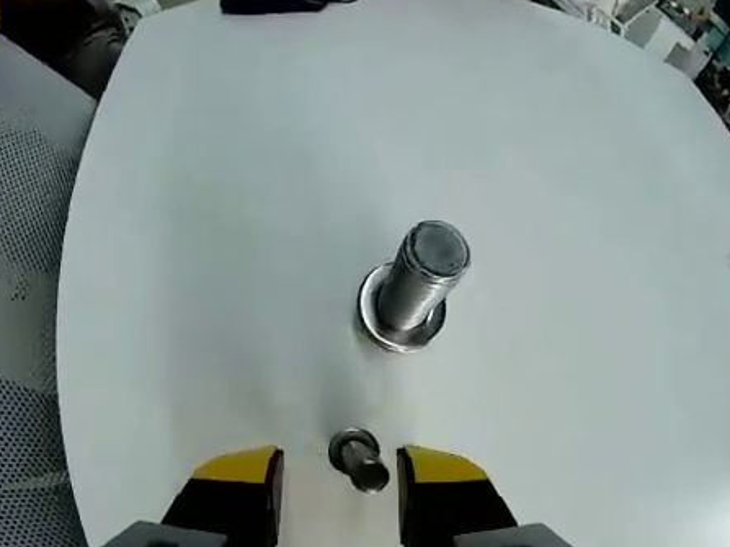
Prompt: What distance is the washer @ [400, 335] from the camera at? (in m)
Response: Roughly 0.135 m.

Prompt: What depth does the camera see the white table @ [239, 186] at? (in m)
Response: Around 0.174 m.

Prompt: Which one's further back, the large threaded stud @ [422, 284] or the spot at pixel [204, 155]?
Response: The spot at pixel [204, 155] is the farther one.

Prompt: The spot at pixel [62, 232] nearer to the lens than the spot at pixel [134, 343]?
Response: No

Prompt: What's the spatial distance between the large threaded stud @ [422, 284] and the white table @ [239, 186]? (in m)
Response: Best guess: 0.124 m.

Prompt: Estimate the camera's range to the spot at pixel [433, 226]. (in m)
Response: Looks like 0.095 m.

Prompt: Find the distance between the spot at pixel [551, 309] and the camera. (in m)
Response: Approximately 0.165 m.

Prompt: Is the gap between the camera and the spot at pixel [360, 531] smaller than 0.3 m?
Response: Yes

